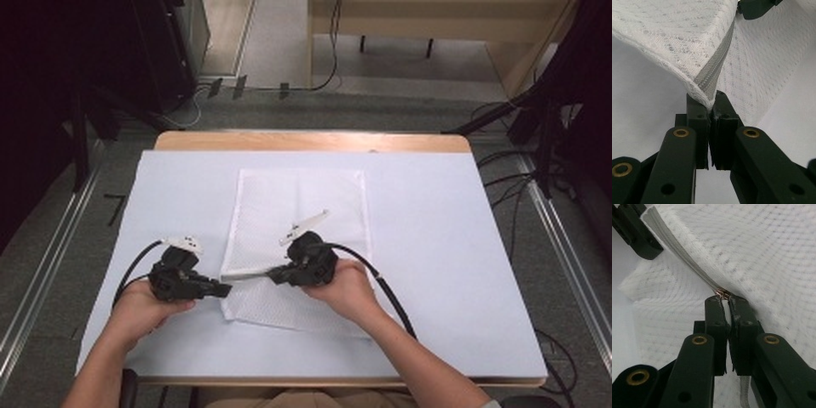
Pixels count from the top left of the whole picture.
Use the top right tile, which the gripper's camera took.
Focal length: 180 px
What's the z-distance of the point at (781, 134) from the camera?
0.165 m
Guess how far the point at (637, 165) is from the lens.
0.056 m
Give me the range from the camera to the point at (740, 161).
0.072 m
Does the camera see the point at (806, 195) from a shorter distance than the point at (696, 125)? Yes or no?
yes
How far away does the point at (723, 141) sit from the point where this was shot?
0.080 m
